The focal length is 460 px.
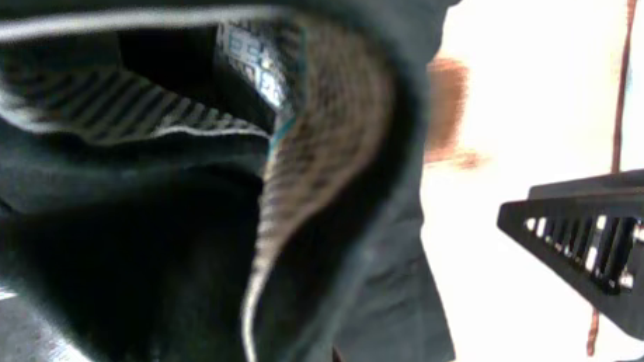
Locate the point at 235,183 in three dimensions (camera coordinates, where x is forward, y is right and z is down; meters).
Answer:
(0.250, -0.048, 0.001)

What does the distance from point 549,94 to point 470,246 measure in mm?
118

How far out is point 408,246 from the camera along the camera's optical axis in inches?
12.21

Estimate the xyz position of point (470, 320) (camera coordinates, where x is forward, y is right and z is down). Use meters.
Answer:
(0.348, 0.112, 0.106)

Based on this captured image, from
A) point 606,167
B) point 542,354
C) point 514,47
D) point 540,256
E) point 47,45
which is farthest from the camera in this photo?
point 542,354

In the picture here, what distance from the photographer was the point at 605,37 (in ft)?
1.075

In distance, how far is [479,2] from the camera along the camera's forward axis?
0.285 m

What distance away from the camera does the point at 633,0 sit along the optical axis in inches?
12.85

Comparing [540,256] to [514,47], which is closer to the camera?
[540,256]

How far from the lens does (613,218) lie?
0.217 m

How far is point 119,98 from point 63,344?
0.135 metres

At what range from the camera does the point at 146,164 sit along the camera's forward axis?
22.8 cm

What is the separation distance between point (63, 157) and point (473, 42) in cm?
24.5

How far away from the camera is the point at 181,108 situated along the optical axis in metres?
0.226

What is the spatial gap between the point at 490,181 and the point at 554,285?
119mm

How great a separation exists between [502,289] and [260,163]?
0.728 ft

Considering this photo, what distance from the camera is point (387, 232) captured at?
301 millimetres

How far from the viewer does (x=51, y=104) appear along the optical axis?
210 mm

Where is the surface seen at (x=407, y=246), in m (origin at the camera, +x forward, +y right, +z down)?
(0.310, 0.057, 0.044)

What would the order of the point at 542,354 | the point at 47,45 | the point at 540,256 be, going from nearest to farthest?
1. the point at 47,45
2. the point at 540,256
3. the point at 542,354

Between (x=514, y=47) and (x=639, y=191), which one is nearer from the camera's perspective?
(x=639, y=191)

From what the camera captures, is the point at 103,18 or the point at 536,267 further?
the point at 536,267

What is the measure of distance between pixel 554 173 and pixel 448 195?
0.299 ft
